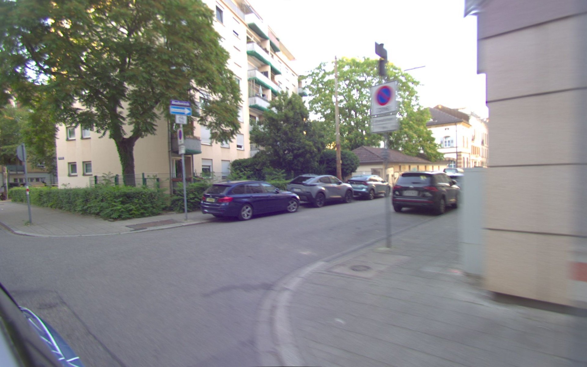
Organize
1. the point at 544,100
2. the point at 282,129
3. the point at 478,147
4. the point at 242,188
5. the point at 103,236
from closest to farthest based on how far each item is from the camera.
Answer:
the point at 544,100, the point at 103,236, the point at 242,188, the point at 282,129, the point at 478,147

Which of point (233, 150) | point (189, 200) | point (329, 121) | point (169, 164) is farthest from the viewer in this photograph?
point (329, 121)

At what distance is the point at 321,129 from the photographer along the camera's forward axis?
23.2 m

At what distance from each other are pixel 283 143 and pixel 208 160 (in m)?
8.00

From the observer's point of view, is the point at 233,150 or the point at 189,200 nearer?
the point at 189,200

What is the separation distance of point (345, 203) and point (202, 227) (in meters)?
9.13

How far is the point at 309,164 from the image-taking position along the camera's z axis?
2172 cm

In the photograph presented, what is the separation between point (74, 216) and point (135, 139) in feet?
19.9

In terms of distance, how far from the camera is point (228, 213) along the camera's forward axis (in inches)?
421

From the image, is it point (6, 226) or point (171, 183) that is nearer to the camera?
point (6, 226)

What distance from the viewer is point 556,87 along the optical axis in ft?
9.51

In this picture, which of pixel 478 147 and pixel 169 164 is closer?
pixel 169 164

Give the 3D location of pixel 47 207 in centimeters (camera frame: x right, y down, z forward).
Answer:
(-1468, 147, 1856)

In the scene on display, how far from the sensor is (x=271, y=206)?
12359 mm

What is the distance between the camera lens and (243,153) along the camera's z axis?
104ft

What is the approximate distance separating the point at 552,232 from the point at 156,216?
12.6m

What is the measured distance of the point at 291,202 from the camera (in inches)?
523

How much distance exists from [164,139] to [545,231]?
70.9ft

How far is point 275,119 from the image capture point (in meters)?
20.5

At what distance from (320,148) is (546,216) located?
1876 cm

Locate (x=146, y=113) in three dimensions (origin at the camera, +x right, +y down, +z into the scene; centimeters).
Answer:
(-693, -328, 1486)

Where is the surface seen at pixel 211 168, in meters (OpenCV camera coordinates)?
(-6.71, -1.17, 26.28)

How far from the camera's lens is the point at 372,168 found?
97.6 ft
